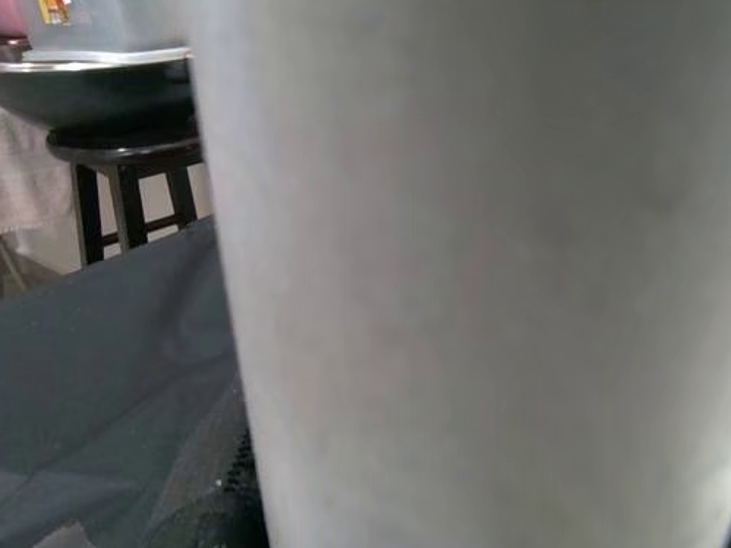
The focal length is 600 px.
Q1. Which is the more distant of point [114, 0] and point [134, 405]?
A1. Point [114, 0]

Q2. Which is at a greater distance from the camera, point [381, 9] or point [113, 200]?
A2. Point [113, 200]

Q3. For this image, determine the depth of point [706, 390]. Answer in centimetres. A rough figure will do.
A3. 5 centimeters

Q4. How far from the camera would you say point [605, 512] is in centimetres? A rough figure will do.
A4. 5 centimeters

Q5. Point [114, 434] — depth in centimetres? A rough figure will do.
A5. 30 centimeters

